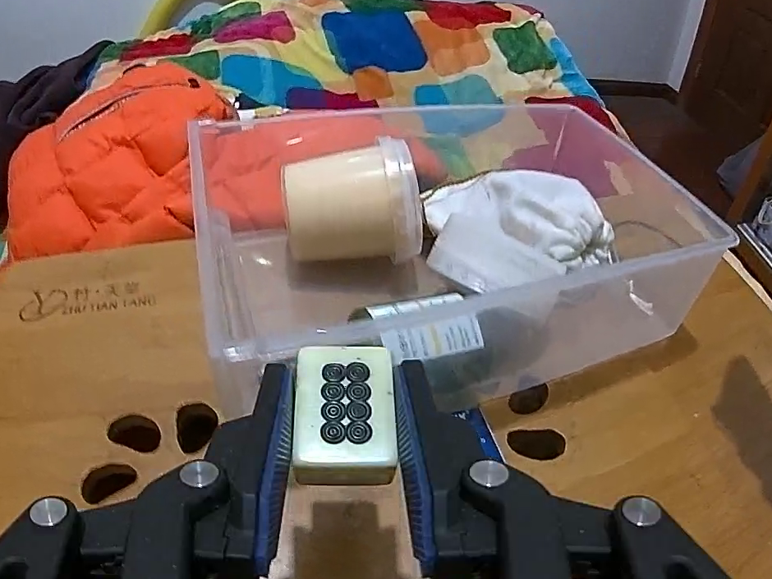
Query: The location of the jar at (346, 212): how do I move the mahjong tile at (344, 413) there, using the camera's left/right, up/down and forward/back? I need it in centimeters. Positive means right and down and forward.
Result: 0.1, -5.7, 13.2
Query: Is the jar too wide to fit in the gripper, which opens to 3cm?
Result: Yep.
